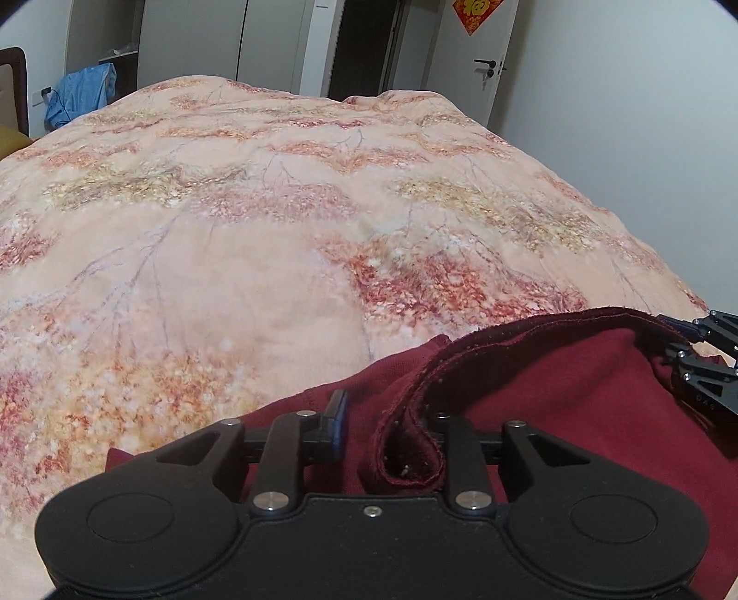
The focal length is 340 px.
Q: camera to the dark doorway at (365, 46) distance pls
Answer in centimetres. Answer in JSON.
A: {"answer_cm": 316.1}
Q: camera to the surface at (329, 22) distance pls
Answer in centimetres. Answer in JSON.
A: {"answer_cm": 180.4}
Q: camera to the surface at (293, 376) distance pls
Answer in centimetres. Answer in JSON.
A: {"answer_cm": 18.8}
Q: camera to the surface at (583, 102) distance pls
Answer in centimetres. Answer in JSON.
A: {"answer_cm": 140.1}
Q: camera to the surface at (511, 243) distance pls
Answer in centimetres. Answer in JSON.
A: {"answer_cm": 36.3}
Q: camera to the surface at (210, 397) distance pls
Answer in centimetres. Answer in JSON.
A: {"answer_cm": 16.3}
